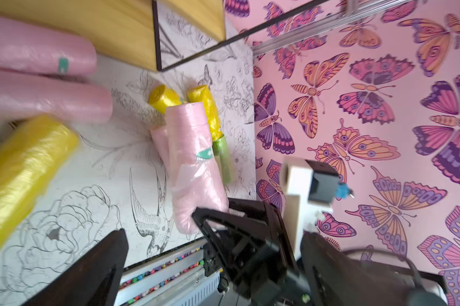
The axial distance from the jaws to the labelled yellow roll at pixel column 199, row 94 is 39.4 centimetres.
Measured left/right from the fingertips, the labelled yellow roll at pixel column 199, row 94 sits 4.0 centimetres to the left.
